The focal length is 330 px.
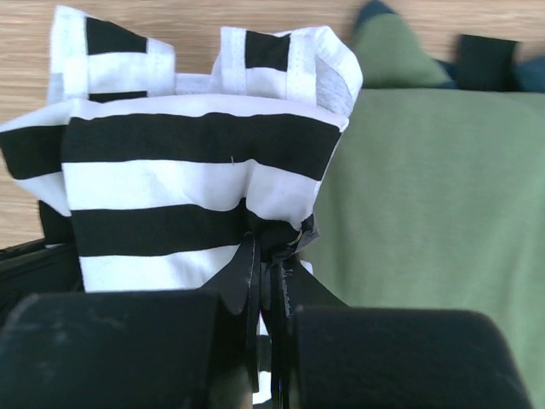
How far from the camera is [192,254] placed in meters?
0.139

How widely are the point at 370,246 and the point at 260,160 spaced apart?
0.425 ft

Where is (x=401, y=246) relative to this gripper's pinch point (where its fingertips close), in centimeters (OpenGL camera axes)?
(8.8, -1.1, -7.3)

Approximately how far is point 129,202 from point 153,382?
0.376 ft

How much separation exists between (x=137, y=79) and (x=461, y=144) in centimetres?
20.0

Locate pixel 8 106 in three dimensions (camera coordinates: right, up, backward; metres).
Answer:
(-0.201, 0.074, -0.250)

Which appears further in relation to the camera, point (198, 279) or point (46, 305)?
point (198, 279)

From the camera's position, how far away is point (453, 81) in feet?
0.693

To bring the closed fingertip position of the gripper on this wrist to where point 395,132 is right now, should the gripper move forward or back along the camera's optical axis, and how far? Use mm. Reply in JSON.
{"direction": "forward", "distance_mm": 67}

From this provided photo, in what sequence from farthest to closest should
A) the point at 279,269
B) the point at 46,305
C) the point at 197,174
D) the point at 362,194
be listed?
the point at 362,194 > the point at 197,174 > the point at 279,269 > the point at 46,305

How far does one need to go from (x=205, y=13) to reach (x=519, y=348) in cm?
24.3

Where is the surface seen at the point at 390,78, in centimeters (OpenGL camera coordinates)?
(7.6, 8.1, -21.6)

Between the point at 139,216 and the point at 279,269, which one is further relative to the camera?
the point at 139,216

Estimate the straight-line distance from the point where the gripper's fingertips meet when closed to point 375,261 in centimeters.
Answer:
10.4

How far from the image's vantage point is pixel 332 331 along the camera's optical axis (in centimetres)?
3.8

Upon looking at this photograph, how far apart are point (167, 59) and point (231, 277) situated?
128 millimetres

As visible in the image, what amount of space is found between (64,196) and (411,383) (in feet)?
0.504

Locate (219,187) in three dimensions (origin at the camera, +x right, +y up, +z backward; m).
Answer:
(-0.021, 0.006, -0.127)

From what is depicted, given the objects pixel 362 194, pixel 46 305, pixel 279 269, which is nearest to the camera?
pixel 46 305

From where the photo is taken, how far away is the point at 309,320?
0.042 metres

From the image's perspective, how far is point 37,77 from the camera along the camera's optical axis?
9.52 inches

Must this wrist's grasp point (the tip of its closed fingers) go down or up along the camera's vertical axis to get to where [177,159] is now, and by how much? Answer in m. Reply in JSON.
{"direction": "up", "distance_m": 0.035}

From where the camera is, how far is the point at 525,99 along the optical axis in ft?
0.666

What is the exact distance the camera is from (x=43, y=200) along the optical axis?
0.469 ft

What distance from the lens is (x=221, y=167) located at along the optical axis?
12.5cm

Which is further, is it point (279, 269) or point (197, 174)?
point (197, 174)

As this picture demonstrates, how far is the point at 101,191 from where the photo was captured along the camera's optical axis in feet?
0.446
